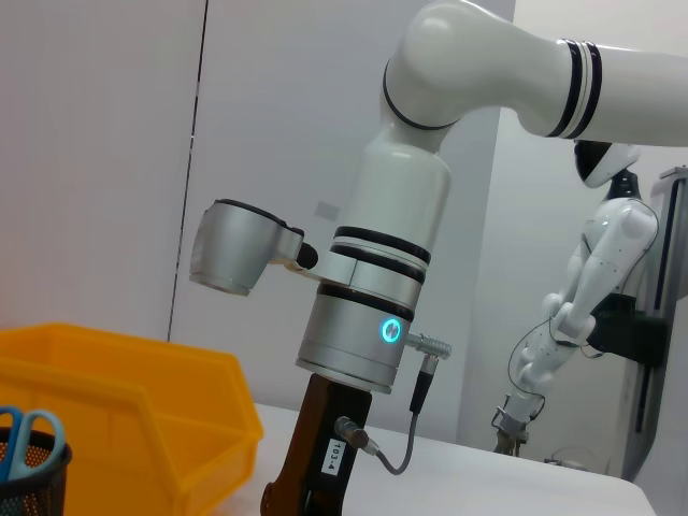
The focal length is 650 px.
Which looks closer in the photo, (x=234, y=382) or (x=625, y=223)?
(x=234, y=382)

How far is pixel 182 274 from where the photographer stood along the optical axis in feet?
2.94

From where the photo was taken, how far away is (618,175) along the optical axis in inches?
78.87

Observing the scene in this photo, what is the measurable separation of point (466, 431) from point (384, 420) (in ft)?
5.60

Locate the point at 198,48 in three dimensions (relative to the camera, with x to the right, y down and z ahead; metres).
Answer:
(-0.183, -0.280, 0.870)

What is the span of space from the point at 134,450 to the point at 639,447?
1910 mm

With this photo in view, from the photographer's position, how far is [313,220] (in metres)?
0.86

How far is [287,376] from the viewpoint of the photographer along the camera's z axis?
2.864 feet

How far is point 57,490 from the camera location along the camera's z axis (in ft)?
1.08

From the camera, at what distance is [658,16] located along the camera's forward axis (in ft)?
7.72

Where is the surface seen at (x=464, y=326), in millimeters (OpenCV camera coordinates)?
(162, 83, 832)

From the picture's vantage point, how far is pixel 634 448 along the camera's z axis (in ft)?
6.49

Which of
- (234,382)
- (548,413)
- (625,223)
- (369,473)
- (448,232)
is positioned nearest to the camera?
(234,382)

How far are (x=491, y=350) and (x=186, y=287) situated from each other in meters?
1.71

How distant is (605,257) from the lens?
1792mm

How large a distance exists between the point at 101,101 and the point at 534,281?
1936 mm

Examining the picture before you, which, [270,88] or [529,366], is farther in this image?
[529,366]

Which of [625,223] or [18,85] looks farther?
[625,223]

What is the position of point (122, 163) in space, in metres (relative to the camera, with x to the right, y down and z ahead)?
(-0.239, -0.108, 0.732)

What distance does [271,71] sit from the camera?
86.4 cm

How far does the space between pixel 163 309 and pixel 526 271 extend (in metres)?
1.73

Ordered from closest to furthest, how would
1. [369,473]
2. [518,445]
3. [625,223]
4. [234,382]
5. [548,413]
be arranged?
[234,382] → [369,473] → [625,223] → [518,445] → [548,413]

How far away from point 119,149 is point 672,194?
169.0 cm
